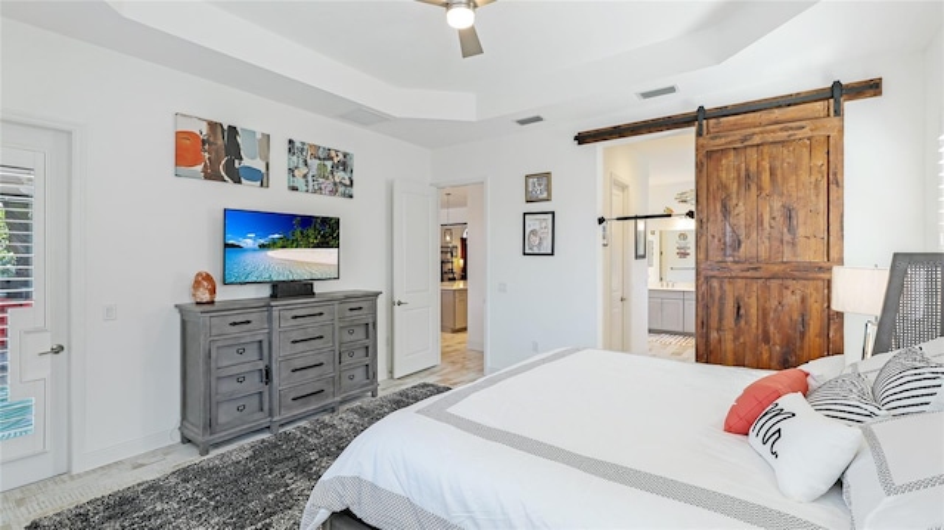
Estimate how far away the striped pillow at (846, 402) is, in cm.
146.1
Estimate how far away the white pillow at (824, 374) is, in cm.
190.1
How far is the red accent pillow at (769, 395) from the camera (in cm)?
160.9
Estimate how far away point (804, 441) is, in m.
1.17
